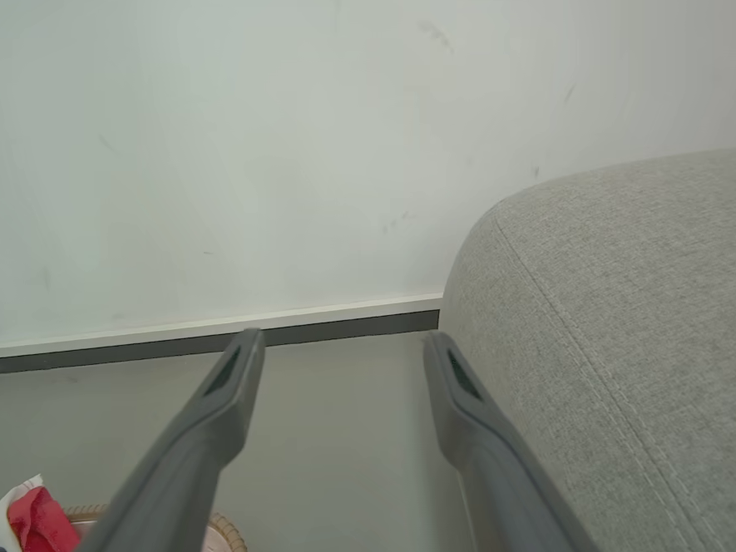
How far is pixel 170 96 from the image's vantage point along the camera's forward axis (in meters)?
0.507

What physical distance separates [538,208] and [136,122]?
495mm

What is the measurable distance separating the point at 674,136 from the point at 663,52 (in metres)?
0.108

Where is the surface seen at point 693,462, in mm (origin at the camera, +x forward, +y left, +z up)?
(135, -113, -64)

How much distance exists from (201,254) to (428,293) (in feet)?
1.190

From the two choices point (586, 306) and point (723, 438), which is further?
point (586, 306)

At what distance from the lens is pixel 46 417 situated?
2.054 feet

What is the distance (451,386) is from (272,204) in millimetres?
534

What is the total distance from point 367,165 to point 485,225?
0.868 ft

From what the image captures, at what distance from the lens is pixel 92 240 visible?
60.3 centimetres

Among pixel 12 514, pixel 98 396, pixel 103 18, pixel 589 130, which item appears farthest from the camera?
pixel 98 396

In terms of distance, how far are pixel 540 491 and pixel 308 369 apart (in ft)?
2.039

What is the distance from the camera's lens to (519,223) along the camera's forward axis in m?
0.297

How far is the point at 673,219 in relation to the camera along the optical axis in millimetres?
231

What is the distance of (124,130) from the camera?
52.5cm

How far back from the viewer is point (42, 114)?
51.0cm

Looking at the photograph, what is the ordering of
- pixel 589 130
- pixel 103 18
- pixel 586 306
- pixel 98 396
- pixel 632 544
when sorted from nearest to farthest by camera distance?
pixel 632 544
pixel 586 306
pixel 103 18
pixel 589 130
pixel 98 396

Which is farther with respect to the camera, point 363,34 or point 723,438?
point 363,34

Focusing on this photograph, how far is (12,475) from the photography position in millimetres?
533

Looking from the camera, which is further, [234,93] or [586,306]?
[234,93]

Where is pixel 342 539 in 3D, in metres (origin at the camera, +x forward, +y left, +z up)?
(0.422, 0.029, -0.293)

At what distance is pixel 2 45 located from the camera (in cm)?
46.9

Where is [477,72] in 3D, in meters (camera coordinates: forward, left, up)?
(0.504, -0.128, 0.238)
